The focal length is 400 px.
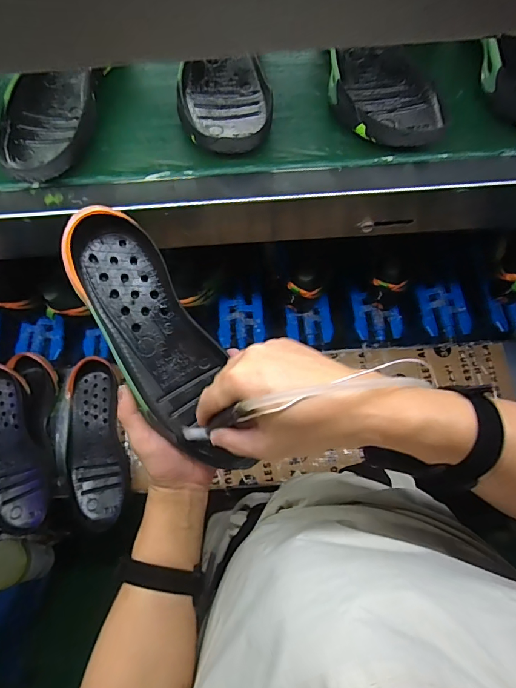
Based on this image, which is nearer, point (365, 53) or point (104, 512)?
point (365, 53)

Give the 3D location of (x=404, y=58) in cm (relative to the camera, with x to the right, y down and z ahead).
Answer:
(18.1, -35.2, 49.5)

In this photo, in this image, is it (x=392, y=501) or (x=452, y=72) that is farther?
(x=452, y=72)

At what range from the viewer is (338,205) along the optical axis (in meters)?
0.932

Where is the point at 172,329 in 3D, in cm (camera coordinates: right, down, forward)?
(-8.9, -1.5, 41.6)

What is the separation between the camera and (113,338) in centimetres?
39.3

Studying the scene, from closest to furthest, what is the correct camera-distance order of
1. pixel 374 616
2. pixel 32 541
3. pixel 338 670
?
pixel 338 670 < pixel 374 616 < pixel 32 541

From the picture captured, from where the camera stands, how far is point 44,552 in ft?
2.496

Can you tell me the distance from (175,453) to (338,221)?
2.358 ft

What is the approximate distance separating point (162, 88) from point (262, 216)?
39.5 cm

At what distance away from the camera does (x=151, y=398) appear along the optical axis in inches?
15.97

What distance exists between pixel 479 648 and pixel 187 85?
1.844 feet

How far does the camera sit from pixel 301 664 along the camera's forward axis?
18.3cm

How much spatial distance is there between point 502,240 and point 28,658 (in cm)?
177.3

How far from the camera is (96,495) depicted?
2.264ft

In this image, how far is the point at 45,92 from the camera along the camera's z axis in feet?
1.586

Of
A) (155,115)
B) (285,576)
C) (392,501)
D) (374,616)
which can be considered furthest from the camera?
(155,115)

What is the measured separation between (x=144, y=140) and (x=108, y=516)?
572mm

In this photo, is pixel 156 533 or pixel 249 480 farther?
pixel 249 480

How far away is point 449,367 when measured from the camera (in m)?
0.801

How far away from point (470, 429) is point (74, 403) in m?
0.672

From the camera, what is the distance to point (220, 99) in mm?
477

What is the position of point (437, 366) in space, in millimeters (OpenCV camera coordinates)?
(358, 44, 802)
